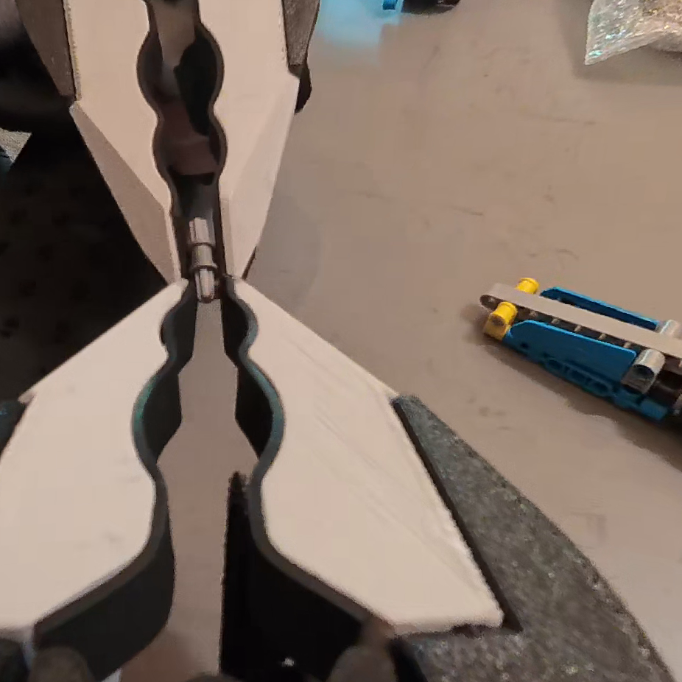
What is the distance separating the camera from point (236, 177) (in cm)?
15.5

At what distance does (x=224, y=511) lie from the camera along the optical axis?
201 millimetres

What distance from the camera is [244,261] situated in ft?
0.510

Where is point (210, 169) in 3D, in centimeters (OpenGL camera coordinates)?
(-6.0, 7.4, -25.1)

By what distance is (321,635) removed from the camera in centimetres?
7.0

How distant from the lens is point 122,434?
0.082m

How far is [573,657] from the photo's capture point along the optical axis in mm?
67

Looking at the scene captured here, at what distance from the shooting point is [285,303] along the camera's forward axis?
0.851 feet

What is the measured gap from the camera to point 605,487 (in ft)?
0.719

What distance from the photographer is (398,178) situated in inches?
12.27
